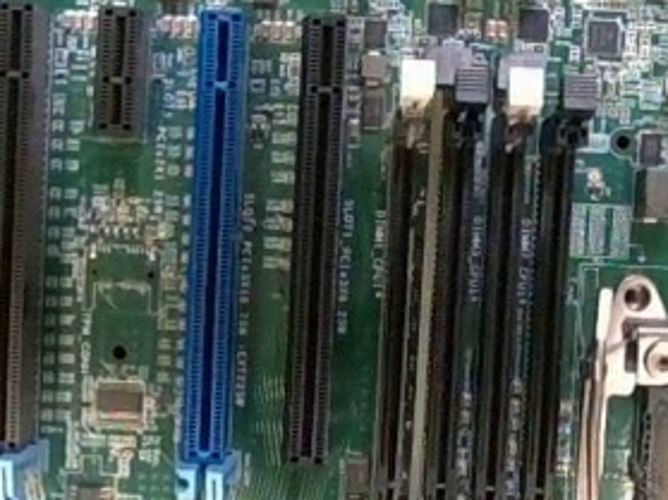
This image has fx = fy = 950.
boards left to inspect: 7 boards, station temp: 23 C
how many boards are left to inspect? There are 7 boards left to inspect.
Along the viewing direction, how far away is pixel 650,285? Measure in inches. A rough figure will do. Looks like 8 in.
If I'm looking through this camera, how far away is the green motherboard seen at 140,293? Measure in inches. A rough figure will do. Somewhere near 8 in.
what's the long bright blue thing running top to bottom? It's a PCIe expansion slot.
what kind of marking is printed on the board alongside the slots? There's small white lettering labeling the slots.
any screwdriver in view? No, none visible.
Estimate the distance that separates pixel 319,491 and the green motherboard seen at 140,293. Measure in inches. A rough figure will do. Just about 2 in.
